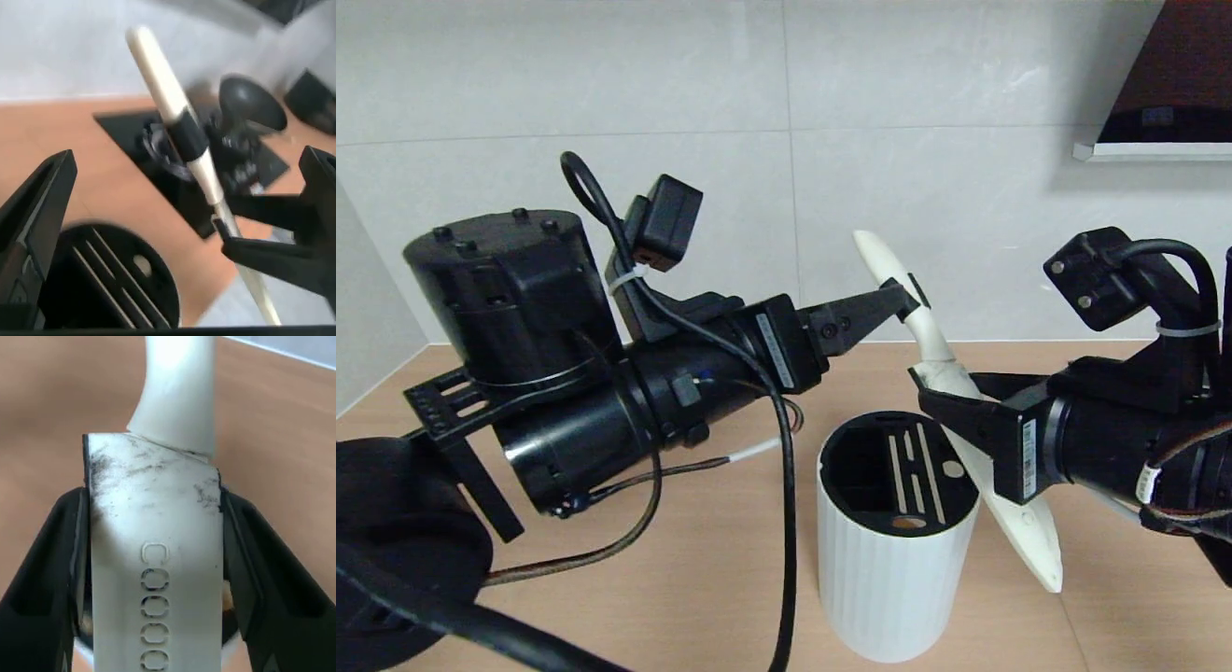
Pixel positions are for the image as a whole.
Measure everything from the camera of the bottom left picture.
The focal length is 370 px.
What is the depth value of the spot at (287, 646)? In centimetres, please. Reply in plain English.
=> The spot at (287, 646) lies at roughly 7.7 cm from the camera.
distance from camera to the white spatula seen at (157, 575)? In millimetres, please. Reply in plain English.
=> Seen from the camera, the white spatula seen at (157, 575) lies at a depth of 122 mm.
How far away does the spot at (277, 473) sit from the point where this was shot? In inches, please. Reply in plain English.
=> The spot at (277, 473) sits 21.0 in from the camera.
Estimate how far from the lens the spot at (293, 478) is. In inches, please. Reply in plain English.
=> The depth of the spot at (293, 478) is 20.8 in.
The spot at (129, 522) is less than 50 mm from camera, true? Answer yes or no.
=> no
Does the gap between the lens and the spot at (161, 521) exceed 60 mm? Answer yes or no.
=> yes
